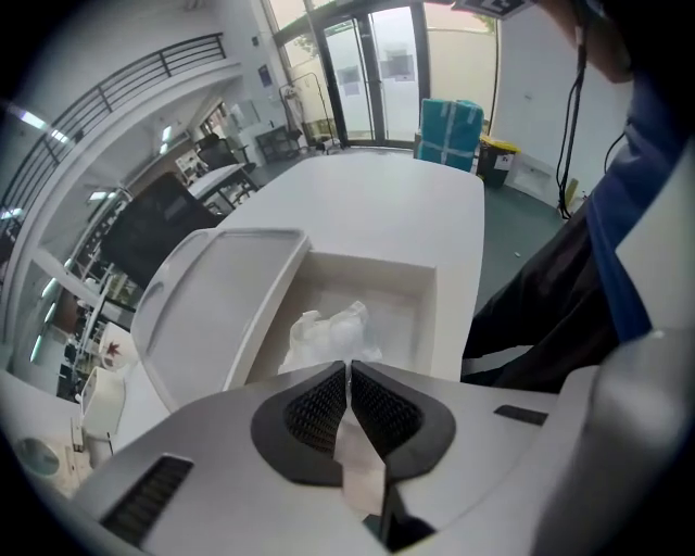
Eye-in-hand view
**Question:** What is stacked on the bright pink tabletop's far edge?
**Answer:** The tabletop is white, not pink.

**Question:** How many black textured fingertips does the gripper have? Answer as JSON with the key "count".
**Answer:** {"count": 2}

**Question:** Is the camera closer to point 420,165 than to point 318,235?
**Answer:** no

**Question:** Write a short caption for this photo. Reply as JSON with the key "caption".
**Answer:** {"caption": "A gripper over a white table with an open box in a bright indoor workspace"}

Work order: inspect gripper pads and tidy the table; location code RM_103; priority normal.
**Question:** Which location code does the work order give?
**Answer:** The work order gives the location code RM_103.

